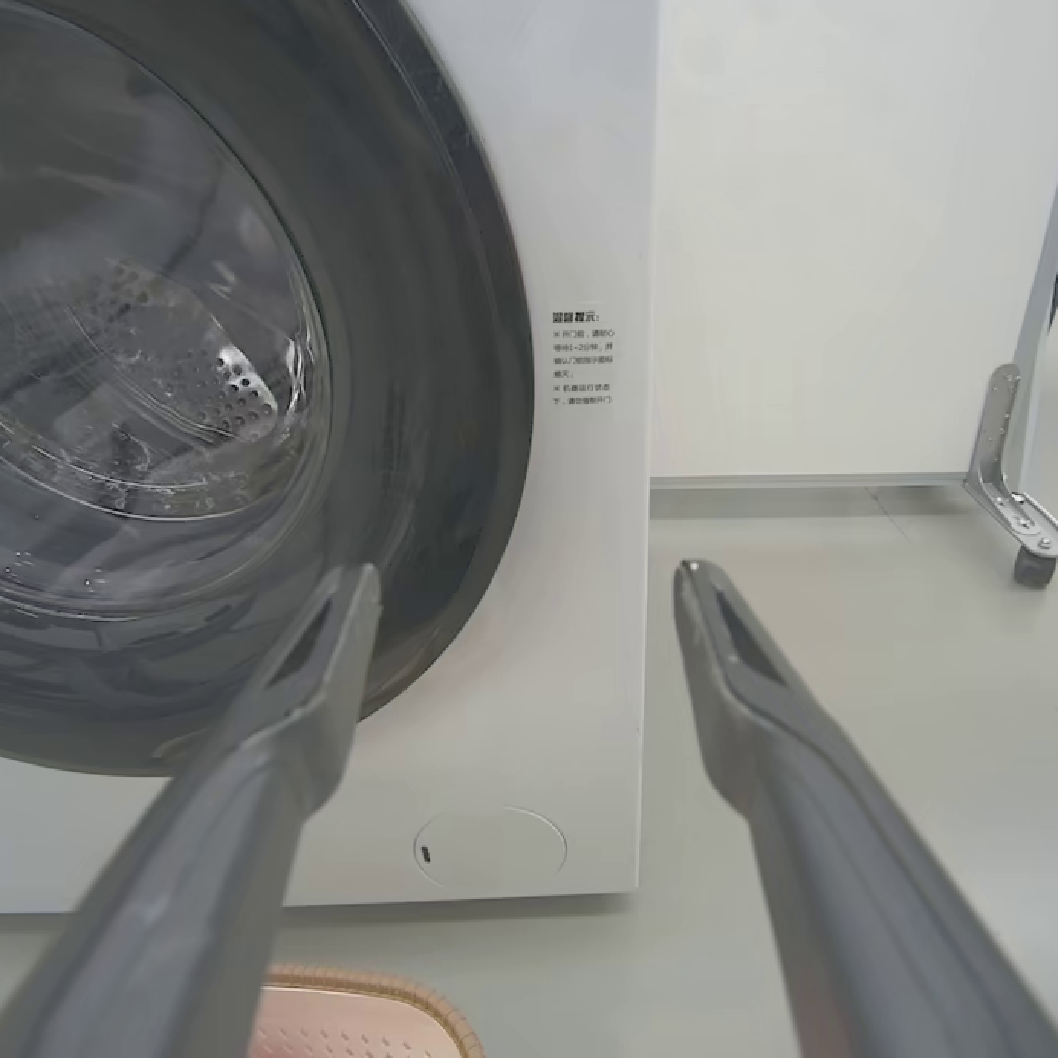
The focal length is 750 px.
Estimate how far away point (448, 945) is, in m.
0.534
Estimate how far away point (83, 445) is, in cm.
42.5
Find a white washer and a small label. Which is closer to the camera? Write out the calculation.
White washer: pixel (486, 800), depth ~ 48.3 cm
Small label: pixel (583, 337), depth ~ 34.4 cm
Compare the depths: 34.4 < 48.3
Closer to the camera: small label
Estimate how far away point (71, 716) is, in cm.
41.2
